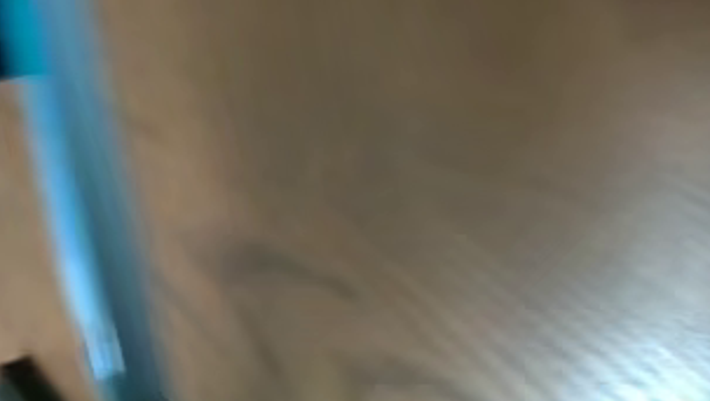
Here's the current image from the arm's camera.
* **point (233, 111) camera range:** 35 centimeters
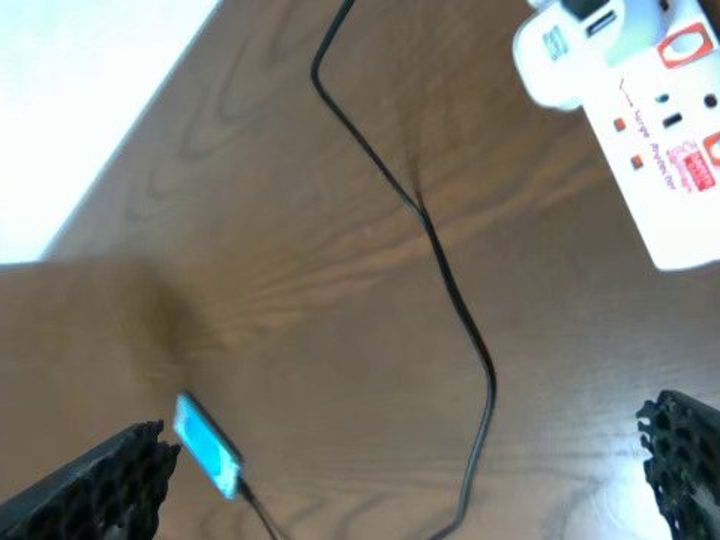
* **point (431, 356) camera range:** 38 centimeters
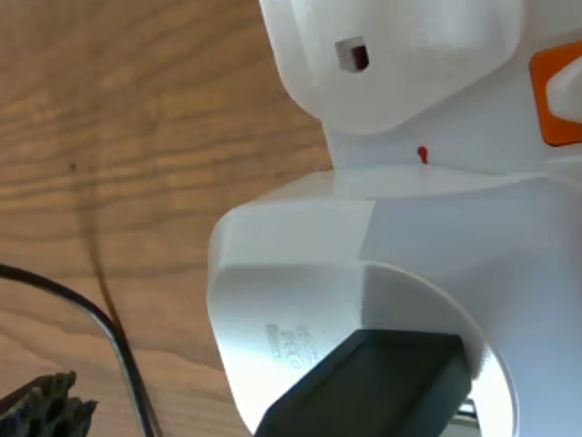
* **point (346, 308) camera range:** 8 centimeters
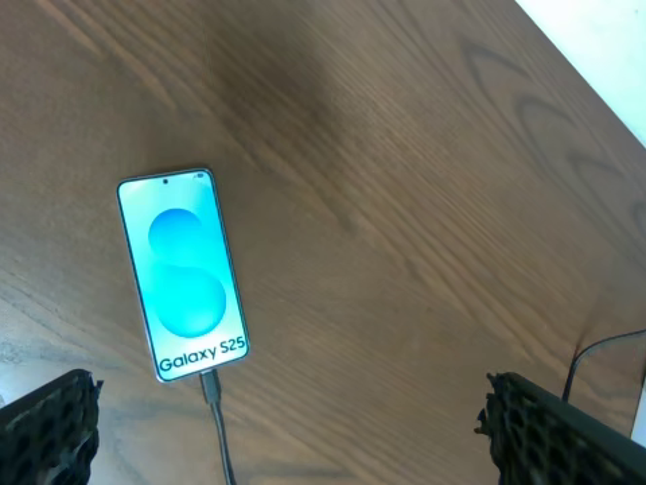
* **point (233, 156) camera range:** 34 centimeters
